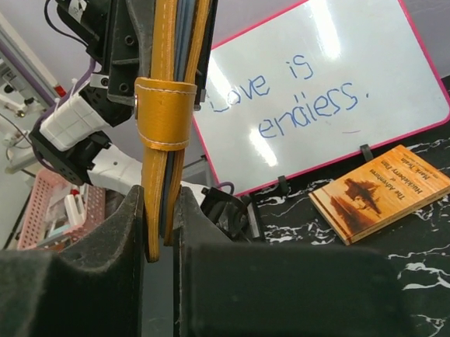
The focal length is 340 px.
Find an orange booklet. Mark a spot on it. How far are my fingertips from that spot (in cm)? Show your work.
Where the fingertips would meet: pixel (161, 194), depth ≈ 14.9 cm
Orange booklet: pixel (395, 185), depth ≈ 51.8 cm
Forward = object depth − fingertip depth = 51.8 − 14.9 = 36.9 cm
Right of the fingertips ≈ 34.2 cm
Down from the fingertips ≈ 3.1 cm
Distance = √(forward² + right² + down²) = √(36.9² + 34.2² + 3.1²) = 50.4 cm
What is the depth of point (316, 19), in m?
0.605
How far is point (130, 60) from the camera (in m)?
0.212
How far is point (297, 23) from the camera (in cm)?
61.6
